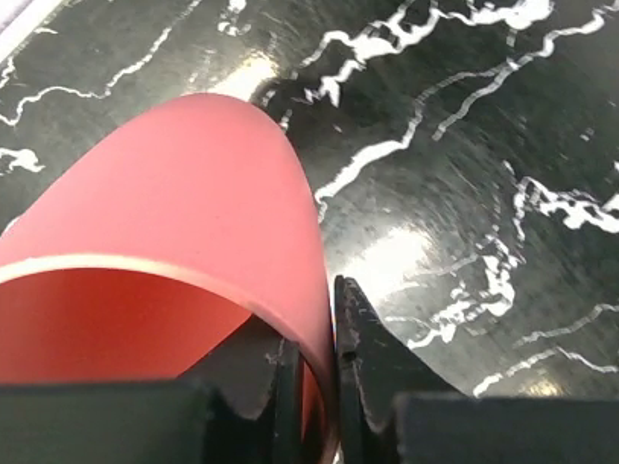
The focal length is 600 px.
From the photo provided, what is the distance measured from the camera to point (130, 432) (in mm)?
33

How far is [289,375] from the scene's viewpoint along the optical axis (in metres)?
0.083

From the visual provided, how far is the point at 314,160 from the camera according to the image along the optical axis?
0.285 metres

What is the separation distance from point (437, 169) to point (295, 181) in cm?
14.9

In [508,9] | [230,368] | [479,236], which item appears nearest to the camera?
[230,368]

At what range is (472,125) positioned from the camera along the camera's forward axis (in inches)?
10.76

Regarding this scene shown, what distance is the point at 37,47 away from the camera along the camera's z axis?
282 mm

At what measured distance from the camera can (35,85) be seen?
287 millimetres

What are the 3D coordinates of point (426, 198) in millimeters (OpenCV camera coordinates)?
(57, -16, 285)

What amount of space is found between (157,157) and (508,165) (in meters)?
0.203

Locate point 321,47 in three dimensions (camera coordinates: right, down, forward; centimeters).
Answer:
(0.6, -8.5, 27.0)

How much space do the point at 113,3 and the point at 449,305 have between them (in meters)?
0.217

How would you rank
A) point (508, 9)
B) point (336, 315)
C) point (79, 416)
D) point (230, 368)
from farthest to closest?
point (508, 9) → point (336, 315) → point (230, 368) → point (79, 416)

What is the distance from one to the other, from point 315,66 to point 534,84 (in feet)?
0.332

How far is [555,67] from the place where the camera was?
263 mm

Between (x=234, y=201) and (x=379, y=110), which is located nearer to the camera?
(x=234, y=201)

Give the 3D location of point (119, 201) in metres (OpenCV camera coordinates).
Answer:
(-0.032, -0.005, 0.101)

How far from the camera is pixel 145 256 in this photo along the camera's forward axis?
89 mm

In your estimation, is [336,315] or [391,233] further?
[391,233]

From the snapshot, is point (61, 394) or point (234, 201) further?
point (234, 201)

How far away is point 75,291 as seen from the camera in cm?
15.0

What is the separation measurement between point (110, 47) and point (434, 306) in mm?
201
